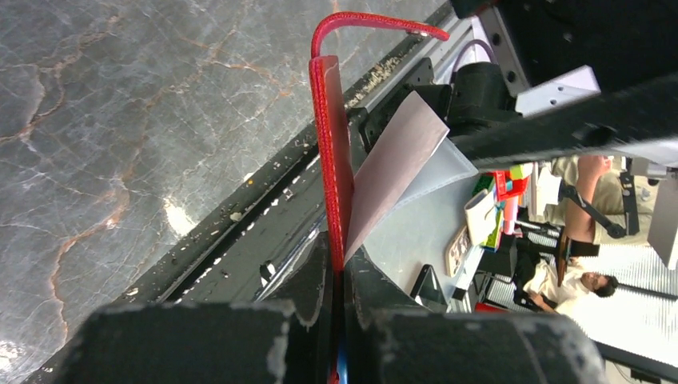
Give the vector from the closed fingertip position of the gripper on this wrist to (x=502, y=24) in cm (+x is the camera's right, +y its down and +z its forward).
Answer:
(7.8, -9.9, 1.5)

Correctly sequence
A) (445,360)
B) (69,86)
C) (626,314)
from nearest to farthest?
(445,360) < (69,86) < (626,314)

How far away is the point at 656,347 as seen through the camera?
2.945 metres

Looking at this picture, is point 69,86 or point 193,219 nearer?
point 69,86

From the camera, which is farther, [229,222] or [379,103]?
[379,103]

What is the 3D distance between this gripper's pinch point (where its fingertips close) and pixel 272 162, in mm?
192

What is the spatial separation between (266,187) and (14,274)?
7.11 inches

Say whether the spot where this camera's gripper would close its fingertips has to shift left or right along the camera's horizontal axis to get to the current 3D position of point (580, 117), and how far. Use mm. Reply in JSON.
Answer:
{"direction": "right", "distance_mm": 83}

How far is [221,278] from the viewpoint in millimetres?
293

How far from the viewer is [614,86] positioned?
132 mm

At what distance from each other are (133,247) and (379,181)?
0.200 metres

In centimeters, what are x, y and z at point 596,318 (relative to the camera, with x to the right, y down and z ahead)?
(231.2, 114.7, 314.5)

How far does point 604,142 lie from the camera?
0.117 metres

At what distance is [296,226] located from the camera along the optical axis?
354mm

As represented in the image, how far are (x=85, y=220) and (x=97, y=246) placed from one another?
1.9 centimetres

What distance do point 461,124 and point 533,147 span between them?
0.278 meters

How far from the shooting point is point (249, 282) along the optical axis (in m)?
0.315

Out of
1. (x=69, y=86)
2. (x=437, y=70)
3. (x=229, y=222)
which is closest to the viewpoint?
(x=69, y=86)

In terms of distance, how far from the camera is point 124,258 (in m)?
0.231

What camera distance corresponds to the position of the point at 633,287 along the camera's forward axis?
10.177 feet

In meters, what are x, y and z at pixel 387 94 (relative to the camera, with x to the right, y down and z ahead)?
(0.056, -0.131, 0.455)

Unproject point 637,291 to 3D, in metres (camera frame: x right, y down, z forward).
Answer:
(2.641, 0.883, 3.093)

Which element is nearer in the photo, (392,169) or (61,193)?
(392,169)

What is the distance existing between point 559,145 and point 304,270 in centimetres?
9.8

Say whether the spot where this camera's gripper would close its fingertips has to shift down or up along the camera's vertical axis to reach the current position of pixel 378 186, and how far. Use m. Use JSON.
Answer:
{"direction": "up", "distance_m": 0.021}

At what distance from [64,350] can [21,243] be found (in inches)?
2.83

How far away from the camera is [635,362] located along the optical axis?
2668mm
